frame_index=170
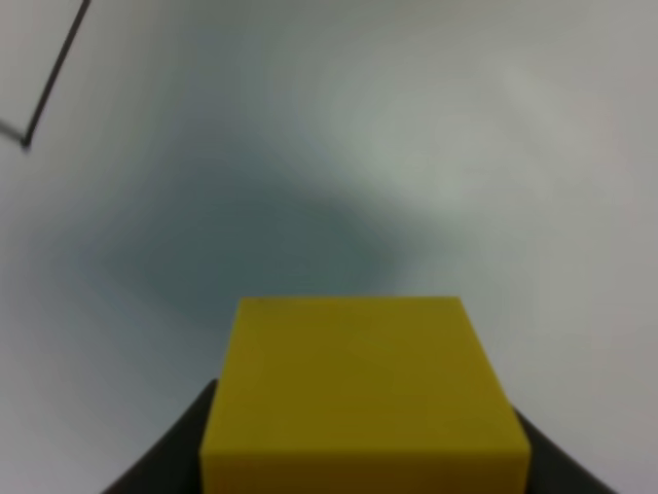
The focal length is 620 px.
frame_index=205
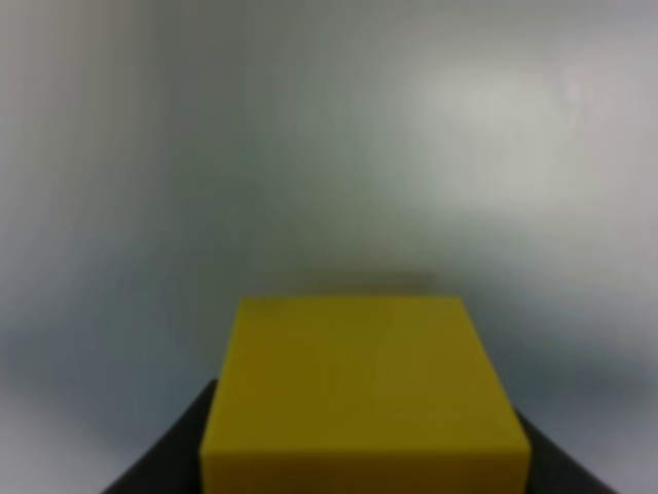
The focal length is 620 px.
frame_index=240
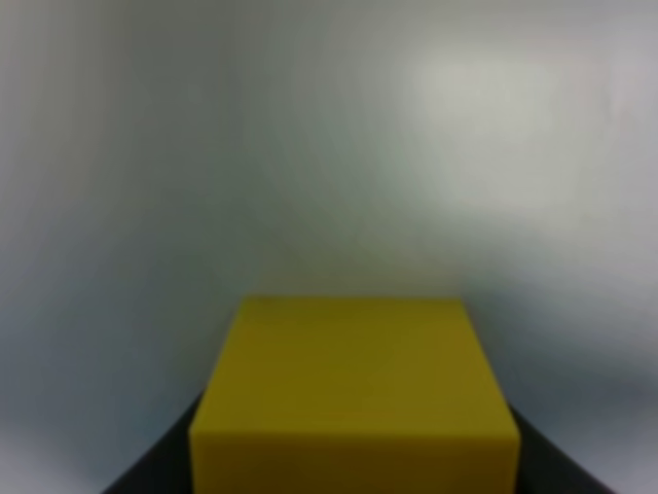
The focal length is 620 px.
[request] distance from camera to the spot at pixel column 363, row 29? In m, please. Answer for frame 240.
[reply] Looks like 0.094 m.
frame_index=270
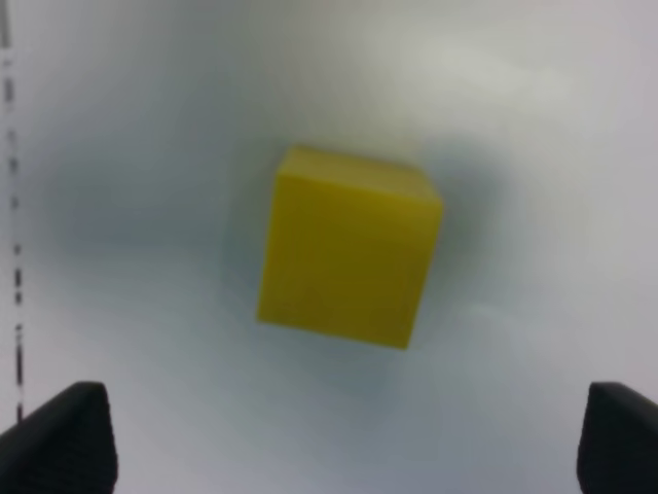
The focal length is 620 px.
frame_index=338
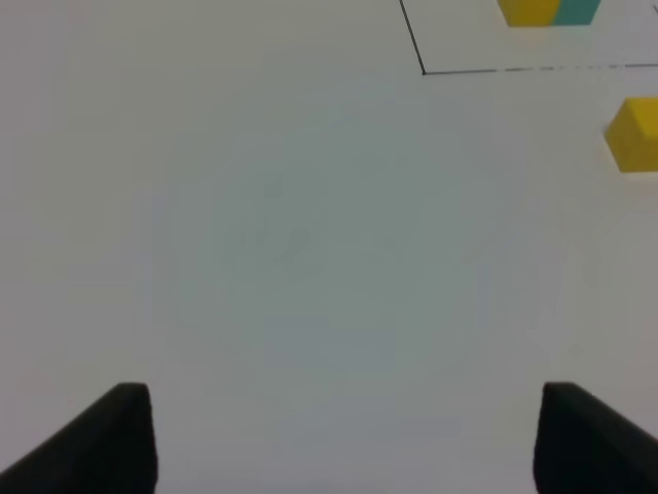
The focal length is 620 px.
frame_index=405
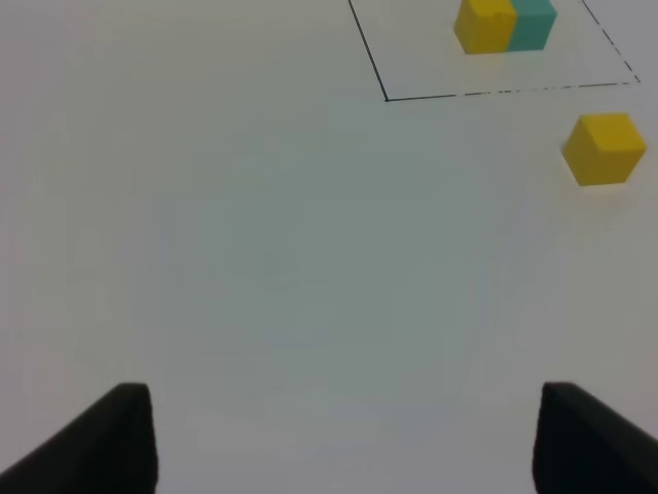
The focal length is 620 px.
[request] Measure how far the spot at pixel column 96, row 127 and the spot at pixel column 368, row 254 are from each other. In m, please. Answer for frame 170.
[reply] Roughly 0.091 m in a straight line.
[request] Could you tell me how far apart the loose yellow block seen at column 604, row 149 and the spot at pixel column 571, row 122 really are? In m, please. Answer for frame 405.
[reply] About 0.071 m, straight-line.
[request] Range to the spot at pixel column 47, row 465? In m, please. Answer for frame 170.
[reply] Approximately 0.217 m.
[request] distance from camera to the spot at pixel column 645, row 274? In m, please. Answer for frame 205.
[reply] It's about 0.121 m away.
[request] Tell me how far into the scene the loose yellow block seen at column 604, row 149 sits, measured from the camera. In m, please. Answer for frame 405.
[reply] Roughly 0.449 m.
